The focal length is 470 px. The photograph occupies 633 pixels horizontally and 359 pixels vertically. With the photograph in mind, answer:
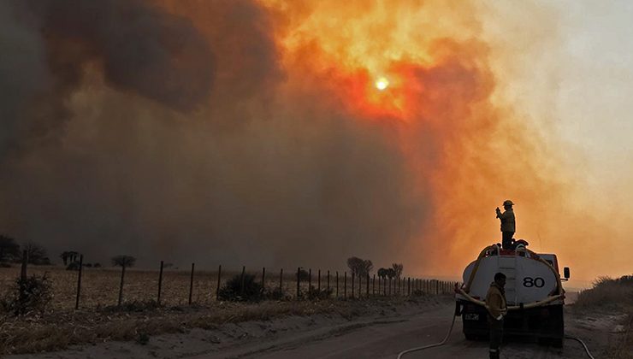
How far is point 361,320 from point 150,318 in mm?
10996

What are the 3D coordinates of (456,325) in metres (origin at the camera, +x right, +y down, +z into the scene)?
(6.68, 6.97, 22.56)

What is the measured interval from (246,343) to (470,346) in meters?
7.38

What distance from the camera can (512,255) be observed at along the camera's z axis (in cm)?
1554

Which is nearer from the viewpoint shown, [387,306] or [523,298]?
[523,298]

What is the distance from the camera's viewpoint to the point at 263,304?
25266 millimetres

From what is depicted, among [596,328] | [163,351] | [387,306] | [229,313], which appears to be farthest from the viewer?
[387,306]

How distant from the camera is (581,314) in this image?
34.7 m

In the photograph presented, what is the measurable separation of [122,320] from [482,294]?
12821mm

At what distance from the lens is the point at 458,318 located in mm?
27000

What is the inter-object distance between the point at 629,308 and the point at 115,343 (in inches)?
1795

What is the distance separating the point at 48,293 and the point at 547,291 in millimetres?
18504

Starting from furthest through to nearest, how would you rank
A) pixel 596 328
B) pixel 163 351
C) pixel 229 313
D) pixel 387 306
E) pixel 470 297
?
1. pixel 387 306
2. pixel 596 328
3. pixel 229 313
4. pixel 470 297
5. pixel 163 351

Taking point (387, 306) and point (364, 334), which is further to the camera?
point (387, 306)

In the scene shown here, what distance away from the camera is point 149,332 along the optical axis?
14039 millimetres

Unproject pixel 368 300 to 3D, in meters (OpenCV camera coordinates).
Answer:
(3.81, 8.91, 34.78)

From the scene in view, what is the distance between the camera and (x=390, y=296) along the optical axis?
43.2 m

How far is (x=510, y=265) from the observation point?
15.4m

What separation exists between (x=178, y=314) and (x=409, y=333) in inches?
382

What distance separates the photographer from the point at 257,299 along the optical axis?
30.0 meters

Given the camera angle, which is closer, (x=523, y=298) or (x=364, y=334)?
(x=523, y=298)

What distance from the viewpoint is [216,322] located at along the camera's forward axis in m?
17.1

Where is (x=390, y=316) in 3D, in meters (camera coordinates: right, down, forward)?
(4.50, 8.34, 28.70)
